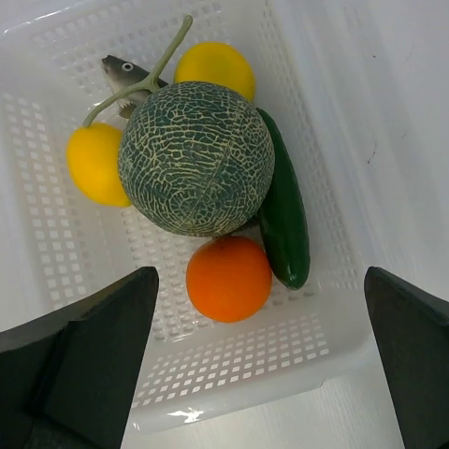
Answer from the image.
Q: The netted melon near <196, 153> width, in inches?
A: roughly 4.3 inches
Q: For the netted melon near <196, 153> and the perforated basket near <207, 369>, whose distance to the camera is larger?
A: the perforated basket
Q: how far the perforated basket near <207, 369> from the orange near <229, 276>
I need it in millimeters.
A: roughly 82 millimeters
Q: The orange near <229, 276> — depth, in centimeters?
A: roughly 29.6 centimeters
